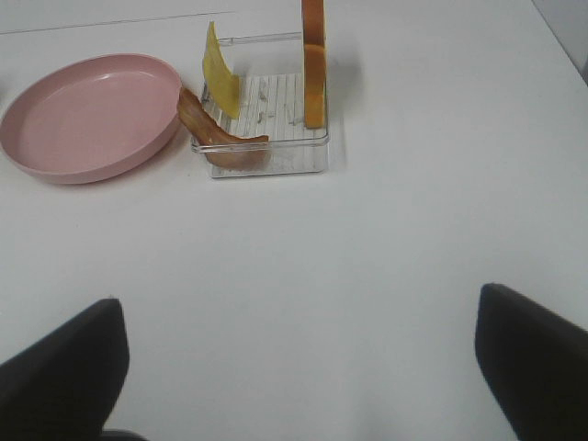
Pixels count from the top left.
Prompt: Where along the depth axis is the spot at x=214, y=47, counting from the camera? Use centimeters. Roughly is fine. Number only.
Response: 52

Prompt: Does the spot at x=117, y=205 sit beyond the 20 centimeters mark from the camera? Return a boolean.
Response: true

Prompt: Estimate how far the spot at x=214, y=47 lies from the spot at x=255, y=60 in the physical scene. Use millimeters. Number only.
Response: 88

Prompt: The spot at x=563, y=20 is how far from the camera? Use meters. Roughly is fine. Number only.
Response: 0.55

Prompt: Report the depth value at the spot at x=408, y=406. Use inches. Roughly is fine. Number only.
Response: 13

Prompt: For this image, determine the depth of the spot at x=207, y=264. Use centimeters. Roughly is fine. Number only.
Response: 41

